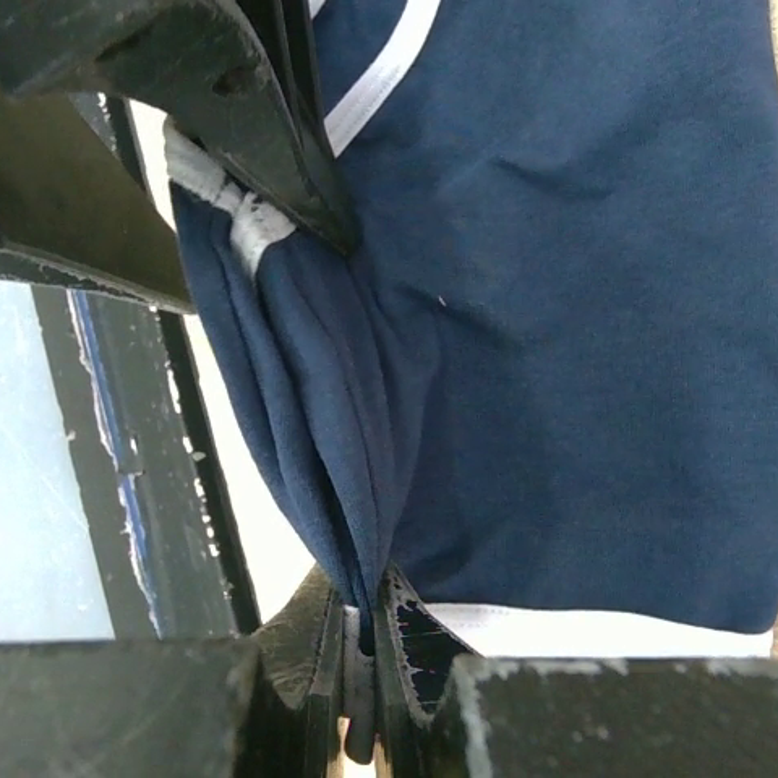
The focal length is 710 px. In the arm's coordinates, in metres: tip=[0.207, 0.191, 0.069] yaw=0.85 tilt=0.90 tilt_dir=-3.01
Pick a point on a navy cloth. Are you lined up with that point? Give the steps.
Navy cloth: pixel (517, 381)
Going straight down, the gripper lands at: (474, 517)
Gap right in the image ≈ 0.006 m
Gap up in the image ≈ 0.034 m
Image right, in the arm's axes = (cos(yaw), sin(yaw)) = (cos(0.85), sin(0.85)) = (0.660, 0.751)
Image up, in the arm's axes = (-sin(yaw), cos(yaw)) = (-0.751, 0.660)
Move = gap right · image right + gap up · image up = 0.006 · (0.660, 0.751) + 0.034 · (-0.751, 0.660) = (-0.022, 0.027) m
Target = tip + move = (0.207, 0.191) + (-0.022, 0.027) = (0.185, 0.218) m
Distance to move = √((-0.022)² + 0.027²) = 0.035 m
Lined up (within 0.02 m)? 0.035 ≥ 0.02, so no
